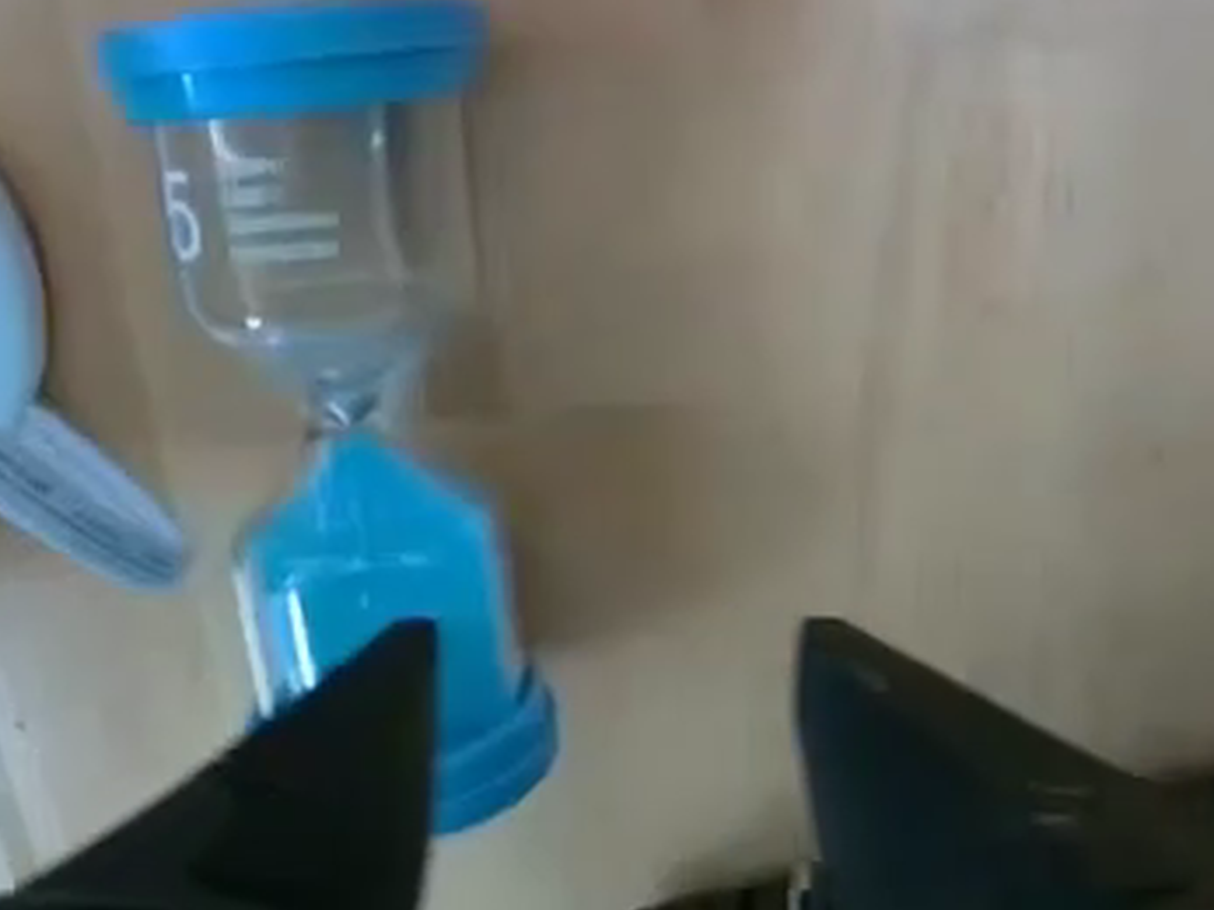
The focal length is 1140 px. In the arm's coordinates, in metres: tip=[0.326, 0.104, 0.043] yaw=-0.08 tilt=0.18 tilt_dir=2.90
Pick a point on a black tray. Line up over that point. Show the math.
Black tray: pixel (1149, 890)
Spot straight below the gripper: (667, 484)
Error right in the picture ≈ 0.031 m
Error up in the picture ≈ 0.012 m, after correcting for the viewing angle (in raw pixels, the point is below the landing spot)
Picture right, in the arm's axes = (cos(yaw), sin(yaw)) = (cos(-0.08), sin(-0.08)) = (0.997, -0.080)
Picture up, in the arm's axes = (-sin(yaw), cos(yaw)) = (0.080, 0.997)
Move = error right · picture right + error up · picture up = 0.031 · (0.997, -0.080) + 0.012 · (0.080, 0.997) = (0.032, 0.009) m
Target = tip + move = (0.326, 0.104) + (0.032, 0.009) = (0.358, 0.113) m
Length of the move = √(0.032² + 0.009²) = 0.033 m
Lined up to begin with (within 0.02 m)? 0.033 ≥ 0.02, so no
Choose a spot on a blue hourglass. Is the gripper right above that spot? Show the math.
Blue hourglass: pixel (348, 390)
Spot straight below the gripper: (667, 484)
Error right in the picture ≈ -0.035 m
Error up in the picture ≈ 0.020 m
Picture right, in the arm's axes = (cos(yaw), sin(yaw)) = (cos(-0.08), sin(-0.08)) = (0.997, -0.080)
Picture up, in the arm's axes = (-sin(yaw), cos(yaw)) = (0.080, 0.997)
Move = error right · picture right + error up · picture up = -0.035 · (0.997, -0.080) + 0.020 · (0.080, 0.997) = (-0.033, 0.023) m
Target = tip + move = (0.326, 0.104) + (-0.033, 0.023) = (0.293, 0.127) m
Length of the move = √((-0.033)² + 0.023²) = 0.040 m
Lined up (within 0.02 m)? 0.040 ≥ 0.02, so no
